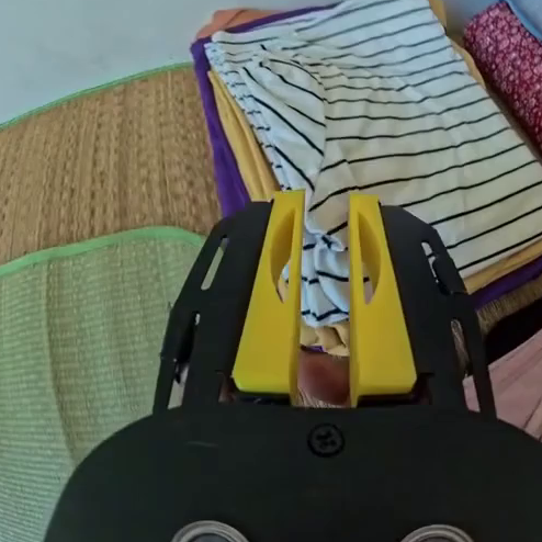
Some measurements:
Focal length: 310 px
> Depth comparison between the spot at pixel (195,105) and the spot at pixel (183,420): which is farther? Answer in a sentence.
The more distant is the spot at pixel (195,105).
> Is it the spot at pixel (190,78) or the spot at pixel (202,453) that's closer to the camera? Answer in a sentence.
The spot at pixel (202,453) is nearer.
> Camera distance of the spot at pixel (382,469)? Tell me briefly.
Depth: 4.6 centimeters.
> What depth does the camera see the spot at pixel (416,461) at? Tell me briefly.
Close to 4.6 centimeters.
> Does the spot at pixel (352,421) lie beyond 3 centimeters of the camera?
yes
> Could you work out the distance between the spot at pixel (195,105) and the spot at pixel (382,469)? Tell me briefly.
Looks like 36.2 centimeters.
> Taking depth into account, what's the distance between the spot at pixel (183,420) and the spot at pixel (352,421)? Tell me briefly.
Straight line: 3.1 centimeters.
